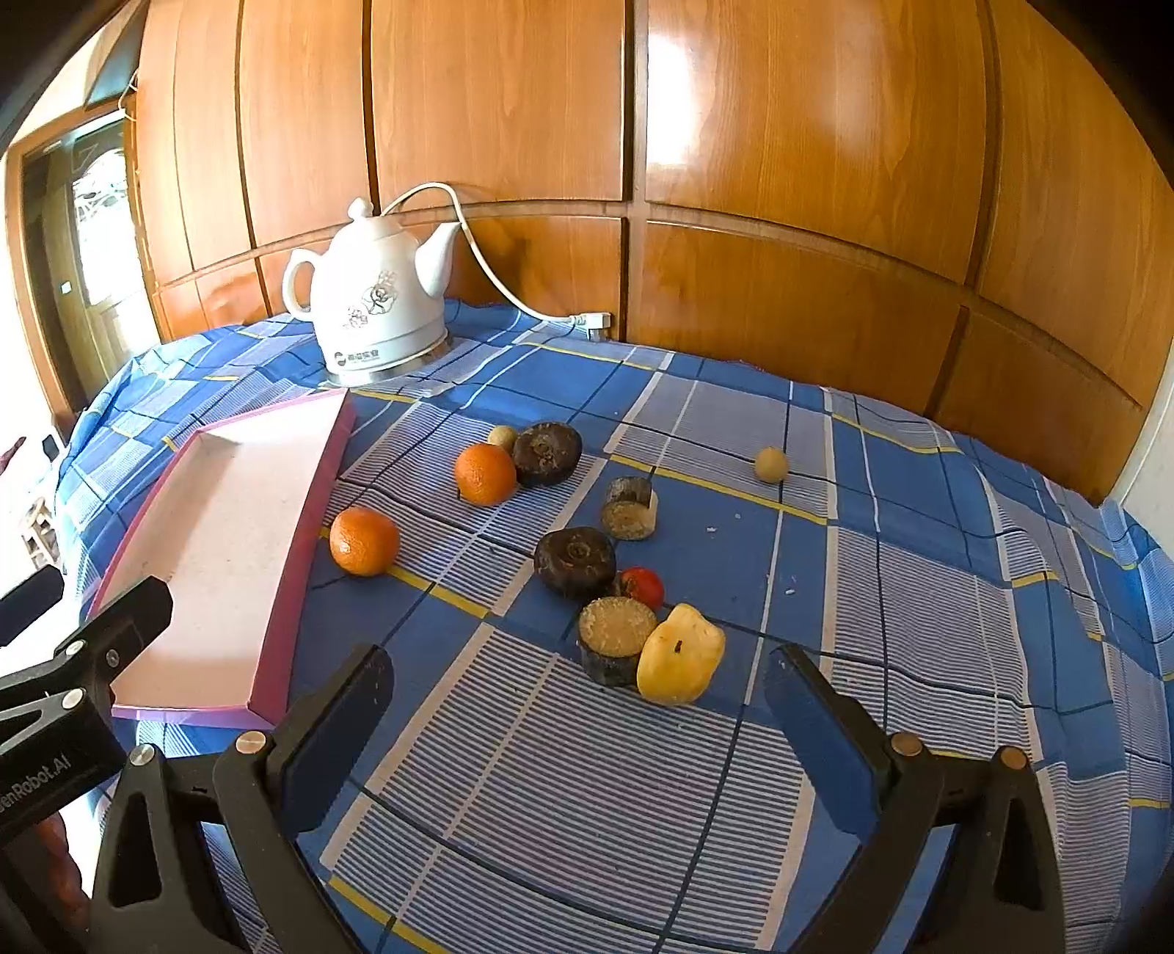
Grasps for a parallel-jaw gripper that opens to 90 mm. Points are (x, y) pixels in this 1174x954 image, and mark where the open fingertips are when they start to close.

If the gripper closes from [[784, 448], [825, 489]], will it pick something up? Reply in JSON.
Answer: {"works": false, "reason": "misses"}

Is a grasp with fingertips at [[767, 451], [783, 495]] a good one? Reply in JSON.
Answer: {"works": true}

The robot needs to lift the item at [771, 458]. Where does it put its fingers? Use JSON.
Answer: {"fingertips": [[750, 451], [786, 495]]}

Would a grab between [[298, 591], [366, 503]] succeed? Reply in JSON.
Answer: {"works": false, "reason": "slips"}

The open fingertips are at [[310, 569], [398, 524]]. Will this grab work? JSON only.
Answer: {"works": false, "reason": "blocked"}

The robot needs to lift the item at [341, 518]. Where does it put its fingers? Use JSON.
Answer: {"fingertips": [[324, 578], [418, 534]]}

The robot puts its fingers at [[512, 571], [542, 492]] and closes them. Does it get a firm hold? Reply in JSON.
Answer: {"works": false, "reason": "misses"}

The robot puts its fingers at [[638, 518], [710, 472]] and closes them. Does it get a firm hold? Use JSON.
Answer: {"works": false, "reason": "finger_hits_object"}

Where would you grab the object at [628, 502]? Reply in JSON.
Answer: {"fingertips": [[588, 550], [675, 497]]}

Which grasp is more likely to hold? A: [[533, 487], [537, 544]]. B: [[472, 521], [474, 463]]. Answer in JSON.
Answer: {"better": "B", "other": "misses"}

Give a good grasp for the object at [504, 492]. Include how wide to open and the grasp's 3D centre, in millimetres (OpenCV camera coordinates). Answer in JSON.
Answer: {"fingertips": [[452, 462], [536, 513]], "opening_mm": 80, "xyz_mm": [-56, -17, 284]}

